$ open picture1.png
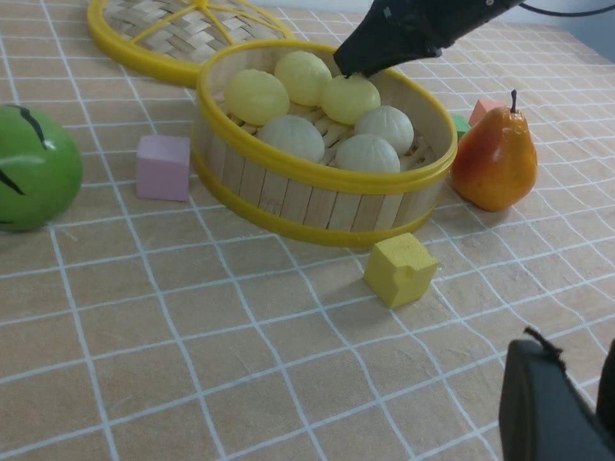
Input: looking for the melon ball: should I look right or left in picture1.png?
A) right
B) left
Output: B)
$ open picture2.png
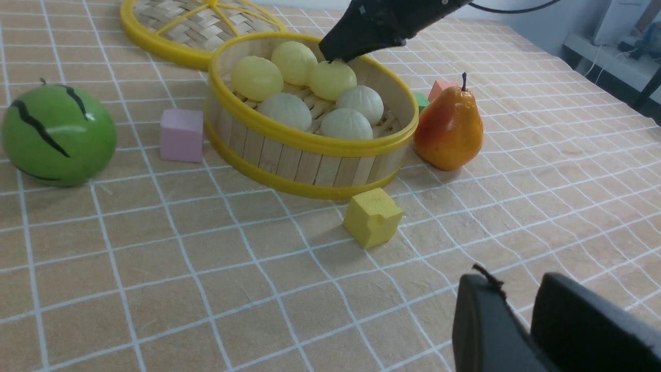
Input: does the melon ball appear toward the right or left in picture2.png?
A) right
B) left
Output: B)
